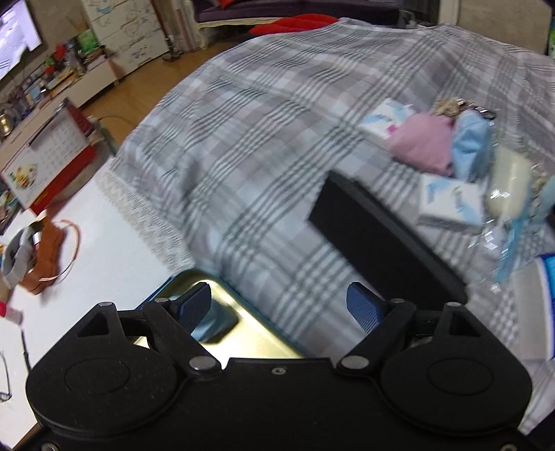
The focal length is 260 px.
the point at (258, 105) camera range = 36.9 cm
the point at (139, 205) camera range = 42.7 cm
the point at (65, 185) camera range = 48.7 cm
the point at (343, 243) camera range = 23.0 cm
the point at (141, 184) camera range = 42.0 cm
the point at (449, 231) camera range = 22.7 cm
